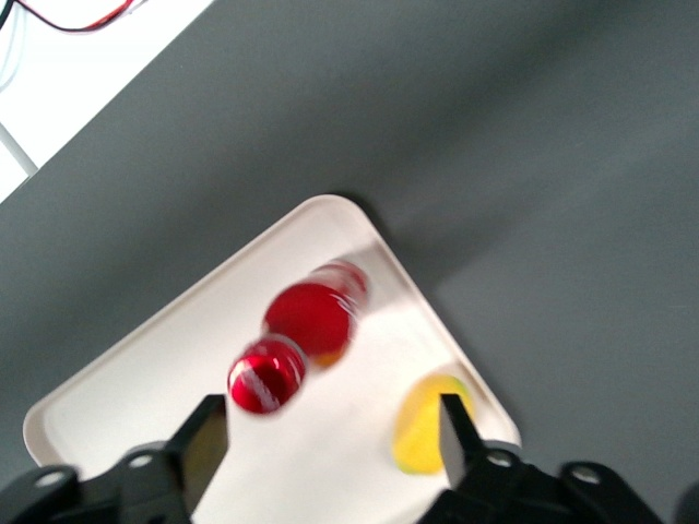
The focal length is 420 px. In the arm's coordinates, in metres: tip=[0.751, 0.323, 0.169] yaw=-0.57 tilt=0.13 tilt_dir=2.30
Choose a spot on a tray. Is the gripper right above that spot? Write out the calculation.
Tray: pixel (131, 377)
Where the gripper would land: (371, 308)
Gap right in the image ≈ -0.206 m
Gap up in the image ≈ -0.060 m
Image right, in the arm's axes = (cos(yaw), sin(yaw)) = (cos(-0.57), sin(-0.57)) = (0.842, -0.540)
Image up, in the arm's axes = (-sin(yaw), cos(yaw)) = (0.540, 0.842)
Move = gap right × image right + gap up × image up = -0.206 × (0.842, -0.540) + (-0.060) × (0.540, 0.842) = (-0.206, 0.061) m
Target = tip + move = (0.751, 0.323) + (-0.206, 0.061) = (0.545, 0.384) m
Length of the move = √((-0.206)² + 0.061²) = 0.215 m
Lined up (within 0.02 m)? 0.215 ≥ 0.02, so no
